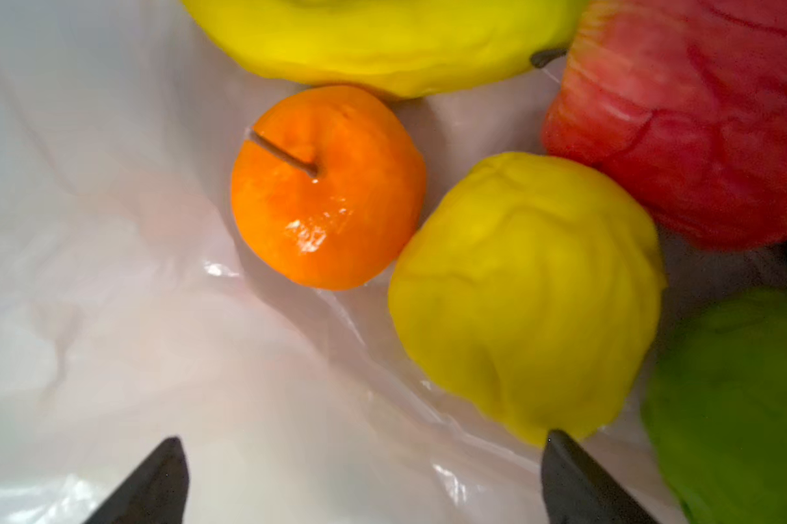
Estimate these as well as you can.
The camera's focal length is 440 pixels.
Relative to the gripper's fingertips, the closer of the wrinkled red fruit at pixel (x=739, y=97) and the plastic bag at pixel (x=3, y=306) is the wrinkled red fruit.
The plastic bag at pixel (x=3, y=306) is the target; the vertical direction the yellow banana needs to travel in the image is down.
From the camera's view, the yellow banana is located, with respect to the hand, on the right.
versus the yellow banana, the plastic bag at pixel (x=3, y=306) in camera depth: farther
